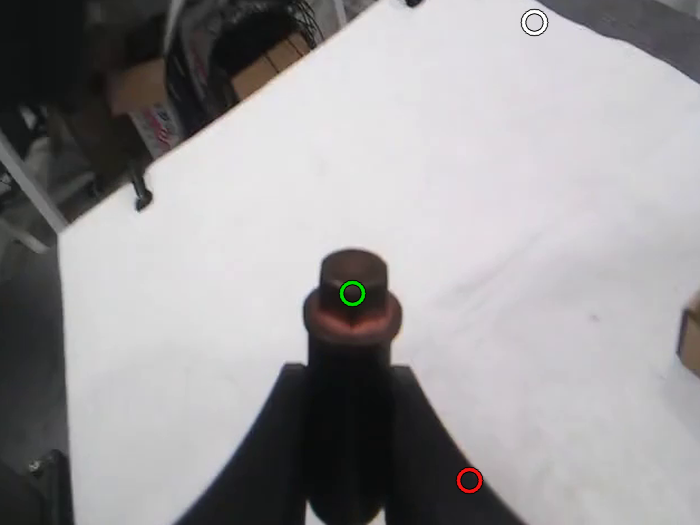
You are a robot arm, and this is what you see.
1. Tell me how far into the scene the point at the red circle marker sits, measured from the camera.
7.6 cm or so.
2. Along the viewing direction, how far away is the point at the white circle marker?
The point at the white circle marker sits about 47.5 cm away.
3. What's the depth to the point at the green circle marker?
About 9.0 cm from the camera.
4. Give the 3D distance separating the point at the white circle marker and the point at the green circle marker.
Estimated: 46.9 cm.
